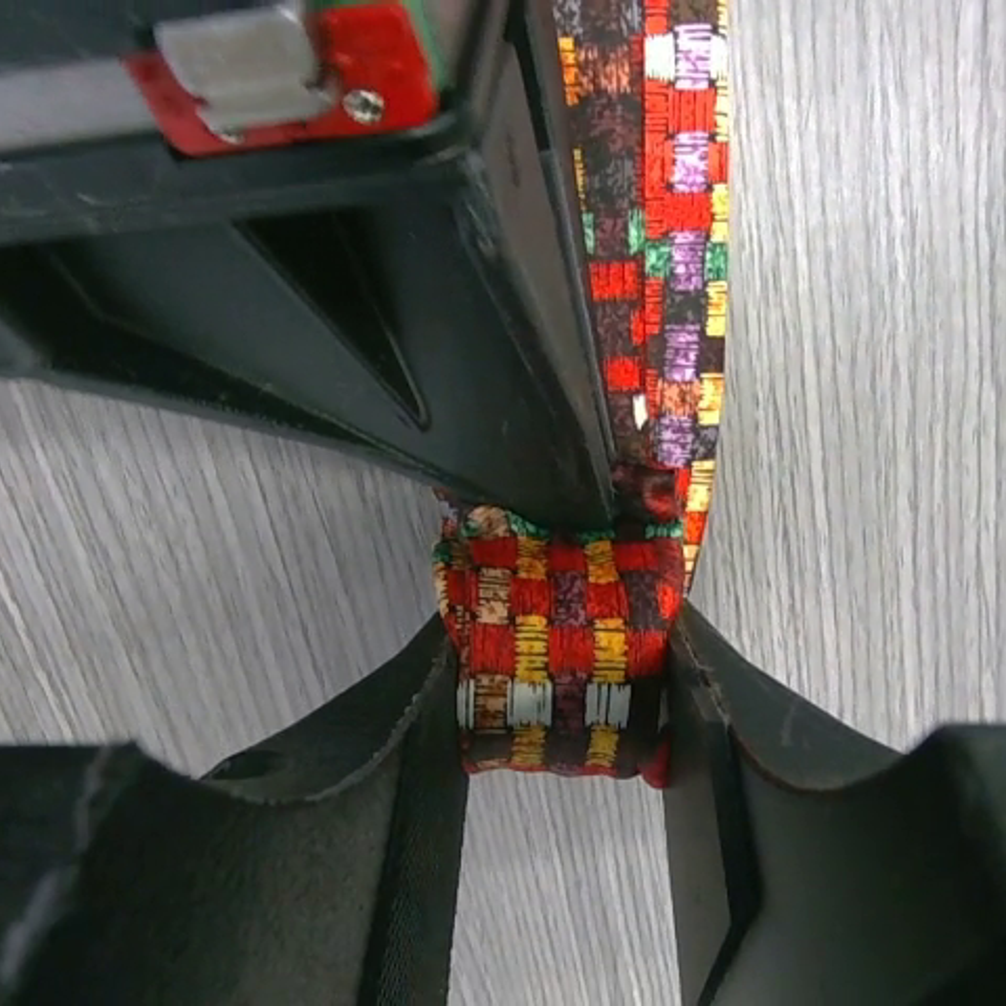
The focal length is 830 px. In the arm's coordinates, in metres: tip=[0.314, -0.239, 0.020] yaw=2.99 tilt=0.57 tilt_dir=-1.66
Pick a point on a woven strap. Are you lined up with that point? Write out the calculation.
Woven strap: at (556, 619)
Going straight down, the gripper lands at: (574, 608)
Error right in the image ≈ -0.001 m
Error up in the image ≈ 0.011 m
Image right, in the arm's axes = (cos(yaw), sin(yaw)) = (cos(2.99), sin(2.99)) = (-0.989, 0.151)
Image up, in the arm's axes = (-sin(yaw), cos(yaw)) = (-0.151, -0.989)
Move = error right · image right + error up · image up = -0.001 · (-0.989, 0.151) + 0.011 · (-0.151, -0.989) = (-0.001, -0.011) m
Goal = tip + move = (0.314, -0.239) + (-0.001, -0.011) = (0.313, -0.250) m
Distance to move = √((-0.001)² + (-0.011)²) = 0.011 m
Lined up (within 0.02 m)? 0.011 < 0.02, so yes
